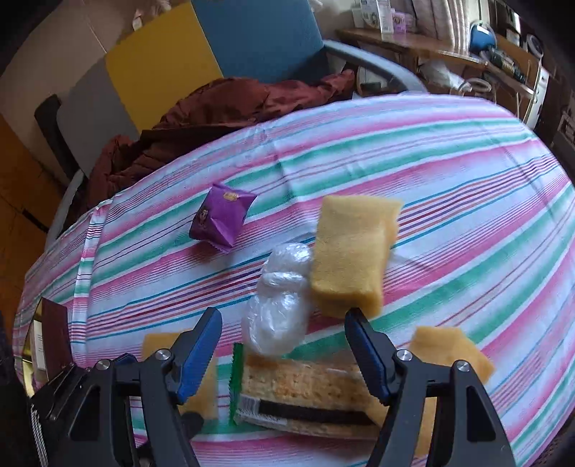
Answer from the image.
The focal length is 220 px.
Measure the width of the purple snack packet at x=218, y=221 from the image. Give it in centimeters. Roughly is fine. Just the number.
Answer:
4
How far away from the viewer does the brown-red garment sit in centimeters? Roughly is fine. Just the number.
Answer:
33
